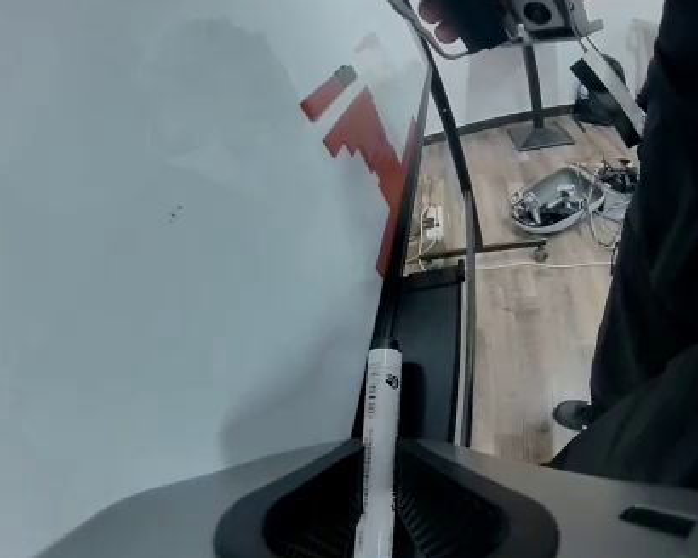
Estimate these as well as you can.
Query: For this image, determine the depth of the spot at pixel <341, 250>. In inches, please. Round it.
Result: I'd estimate 5 in.
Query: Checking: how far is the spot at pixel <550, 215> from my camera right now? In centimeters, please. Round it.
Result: About 87 cm.
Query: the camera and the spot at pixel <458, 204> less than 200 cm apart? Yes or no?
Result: Yes.
